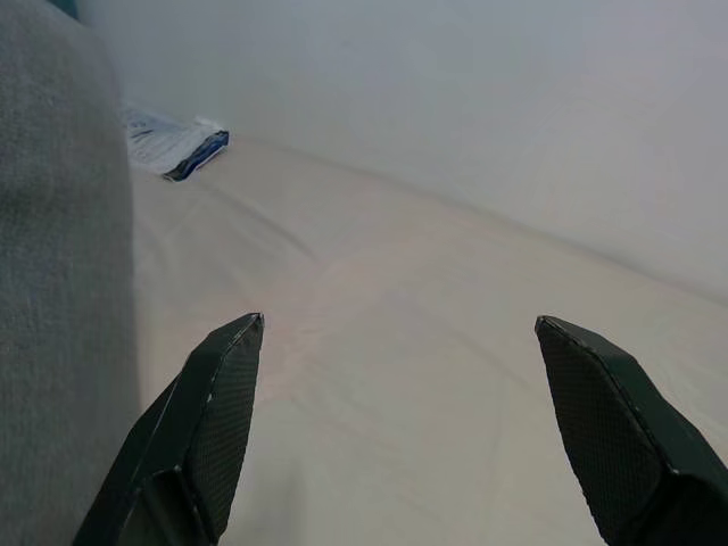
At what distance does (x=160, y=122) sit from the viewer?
93.0cm

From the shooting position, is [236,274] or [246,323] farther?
[236,274]

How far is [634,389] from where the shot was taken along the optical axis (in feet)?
0.256

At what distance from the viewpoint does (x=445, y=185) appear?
0.849 meters

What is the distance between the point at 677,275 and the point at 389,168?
54.3 cm

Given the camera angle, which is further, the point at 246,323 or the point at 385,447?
the point at 385,447

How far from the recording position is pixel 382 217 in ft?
2.604

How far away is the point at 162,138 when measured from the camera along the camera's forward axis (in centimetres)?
89.9

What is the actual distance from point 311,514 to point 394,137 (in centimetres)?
62.2

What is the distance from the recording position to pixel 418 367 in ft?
1.839

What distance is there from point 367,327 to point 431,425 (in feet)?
0.495

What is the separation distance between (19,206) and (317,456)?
0.370 meters

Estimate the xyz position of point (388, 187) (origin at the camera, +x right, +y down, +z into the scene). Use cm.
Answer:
(4.5, -14.9, 85.7)

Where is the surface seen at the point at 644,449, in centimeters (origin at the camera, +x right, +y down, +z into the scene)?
(4.2, 2.8, 7.0)

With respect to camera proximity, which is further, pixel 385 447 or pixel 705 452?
pixel 385 447

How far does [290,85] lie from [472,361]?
0.581 m

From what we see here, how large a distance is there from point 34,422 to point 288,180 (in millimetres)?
720

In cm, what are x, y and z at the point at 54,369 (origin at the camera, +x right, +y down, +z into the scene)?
(-10.6, 3.5, 15.7)

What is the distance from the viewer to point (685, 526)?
6.6 centimetres

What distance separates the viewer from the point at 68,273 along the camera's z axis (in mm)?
171

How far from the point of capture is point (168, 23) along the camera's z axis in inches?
33.03

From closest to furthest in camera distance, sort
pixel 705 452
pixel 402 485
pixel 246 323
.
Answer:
pixel 705 452, pixel 246 323, pixel 402 485

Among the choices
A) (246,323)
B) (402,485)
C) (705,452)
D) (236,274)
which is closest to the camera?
(705,452)
